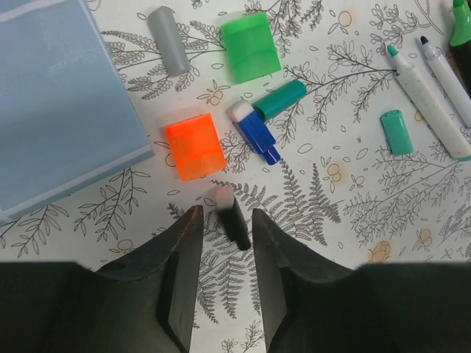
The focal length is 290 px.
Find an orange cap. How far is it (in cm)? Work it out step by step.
Pixel: (195, 145)
Edges: (186, 120), (205, 176)
Span in pixels = √((205 - 186)² + (176 - 120)²) = 59 px
Actual span ≈ 3.0 cm
Distance = focal length · actual span / span in pixels = 290 · 3.0 / 59 = 14.7 cm
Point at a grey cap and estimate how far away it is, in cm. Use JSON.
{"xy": [168, 40], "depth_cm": 14.2}
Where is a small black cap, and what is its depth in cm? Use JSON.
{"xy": [237, 226], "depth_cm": 17.9}
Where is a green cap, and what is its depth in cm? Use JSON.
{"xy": [252, 46], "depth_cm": 14.9}
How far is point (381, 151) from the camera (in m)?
0.20
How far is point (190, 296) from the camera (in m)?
0.09
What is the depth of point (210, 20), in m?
0.15
